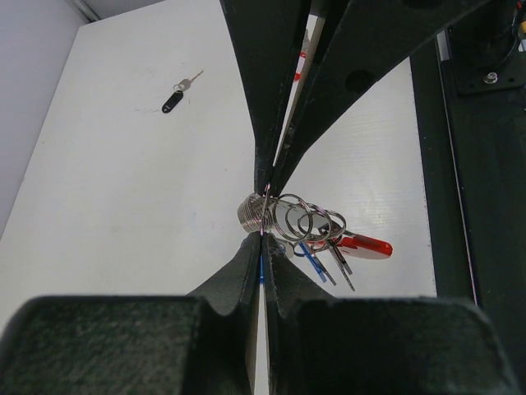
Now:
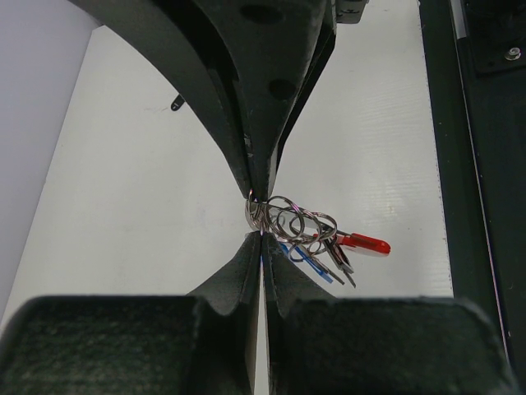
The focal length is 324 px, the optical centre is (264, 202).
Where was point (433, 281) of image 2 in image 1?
[419, 285]
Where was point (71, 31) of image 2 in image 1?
[56, 27]
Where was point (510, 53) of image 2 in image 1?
[488, 77]
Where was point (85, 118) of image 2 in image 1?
[70, 115]
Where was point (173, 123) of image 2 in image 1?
[163, 126]
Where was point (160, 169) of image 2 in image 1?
[149, 170]
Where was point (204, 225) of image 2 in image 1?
[194, 227]
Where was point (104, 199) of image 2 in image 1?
[89, 199]
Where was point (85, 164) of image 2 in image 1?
[69, 162]
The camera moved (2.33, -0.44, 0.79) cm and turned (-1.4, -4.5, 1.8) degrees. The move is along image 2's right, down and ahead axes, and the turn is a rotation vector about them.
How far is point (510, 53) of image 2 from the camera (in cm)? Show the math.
Same point in image 1: (488, 77)
Lens distortion: small
With the camera's turn undone = (488, 77) rotated by (1.4, 4.5, -1.8) degrees = (526, 52)
Disparity in x = 526 - 510 = 16 px
Pixels from centre = 526 - 264 = 262 px
Depth = (focal length * move right - pixels from centre * move ahead) / disparity = (324 * 2.33 - 262 * 0.79) / 16 = (754.92 - 206.98) / 16 = 547.94 / 16 = 34.2 cm
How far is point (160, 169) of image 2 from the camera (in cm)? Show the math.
Same point in image 1: (149, 170)
Lens distortion: small
With the camera's turn undone = (149, 170) rotated by (1.4, 4.5, -1.8) degrees = (176, 166)
Disparity in x = 176 - 160 = 16 px
Pixels from centre = 176 - 264 = -88 px
Depth = (focal length * move right - pixels from centre * move ahead) / disparity = (324 * 2.33 - (-88) * 0.79) / 16 = (754.92 - (-69.52)) / 16 = 824.44 / 16 = 51.5 cm
